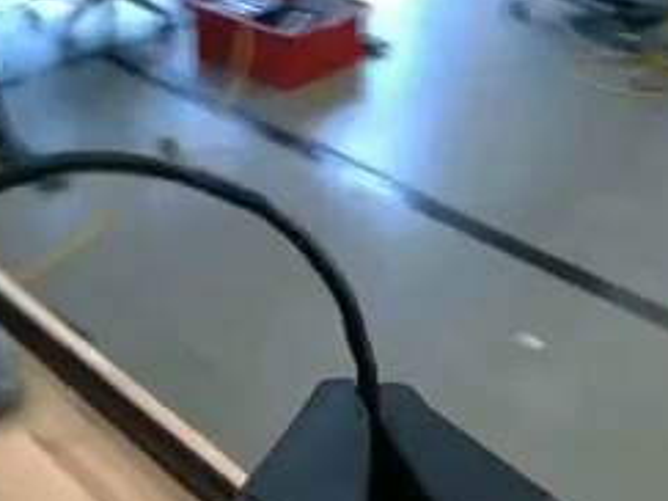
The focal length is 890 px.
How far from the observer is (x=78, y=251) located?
7.494 ft

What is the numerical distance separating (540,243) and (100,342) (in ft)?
3.706

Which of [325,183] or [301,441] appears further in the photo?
[325,183]

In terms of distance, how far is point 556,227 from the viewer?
2377 mm

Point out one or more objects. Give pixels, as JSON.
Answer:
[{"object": "thin cord", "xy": [361, 342]}]

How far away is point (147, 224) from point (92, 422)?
1729mm

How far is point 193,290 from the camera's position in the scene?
2160 millimetres

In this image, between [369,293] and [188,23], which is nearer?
[369,293]

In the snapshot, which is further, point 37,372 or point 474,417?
point 474,417

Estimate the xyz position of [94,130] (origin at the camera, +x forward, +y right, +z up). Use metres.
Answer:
(2.822, -0.773, 0.383)

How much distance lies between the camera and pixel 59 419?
713 millimetres

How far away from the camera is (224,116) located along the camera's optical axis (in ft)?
9.559

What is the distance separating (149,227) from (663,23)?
2062 mm

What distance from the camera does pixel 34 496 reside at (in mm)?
649

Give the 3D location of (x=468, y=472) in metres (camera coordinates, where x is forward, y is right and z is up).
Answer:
(0.079, 0.012, -0.020)

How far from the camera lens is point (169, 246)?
2.313 metres

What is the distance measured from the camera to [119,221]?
2408 millimetres

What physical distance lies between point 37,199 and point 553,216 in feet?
4.715
